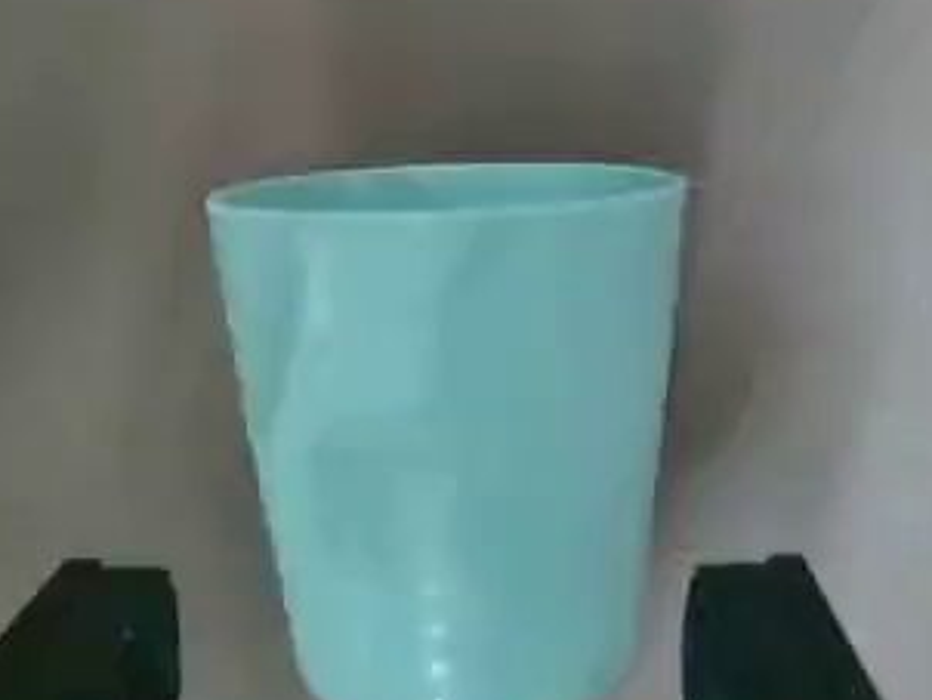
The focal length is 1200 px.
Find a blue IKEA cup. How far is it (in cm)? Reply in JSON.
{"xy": [449, 325], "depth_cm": 16.3}
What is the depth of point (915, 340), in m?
0.220
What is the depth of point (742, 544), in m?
0.224
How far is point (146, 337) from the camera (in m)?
0.235
